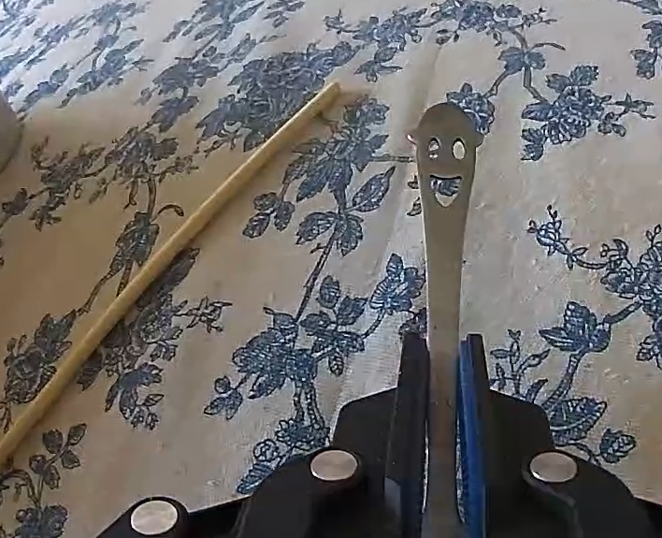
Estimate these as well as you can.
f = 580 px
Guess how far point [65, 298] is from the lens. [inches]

7.6 in

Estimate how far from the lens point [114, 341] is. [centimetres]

17.8 cm

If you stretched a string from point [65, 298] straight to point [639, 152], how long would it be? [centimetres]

20.5 cm

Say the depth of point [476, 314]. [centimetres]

15.2 cm

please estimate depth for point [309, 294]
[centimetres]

16.9 cm

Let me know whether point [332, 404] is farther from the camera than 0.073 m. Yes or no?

yes

